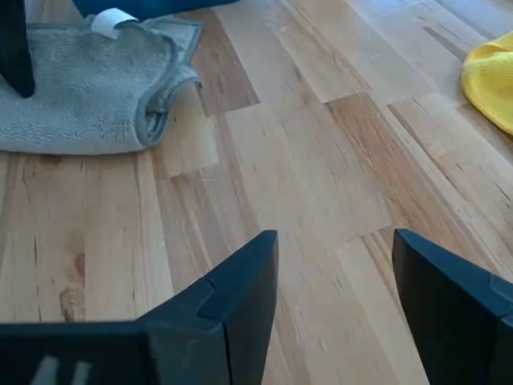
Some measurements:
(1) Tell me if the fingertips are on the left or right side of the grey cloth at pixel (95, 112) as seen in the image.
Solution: right
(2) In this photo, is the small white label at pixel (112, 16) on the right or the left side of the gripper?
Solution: left
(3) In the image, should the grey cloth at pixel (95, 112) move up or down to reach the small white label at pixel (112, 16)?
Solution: up
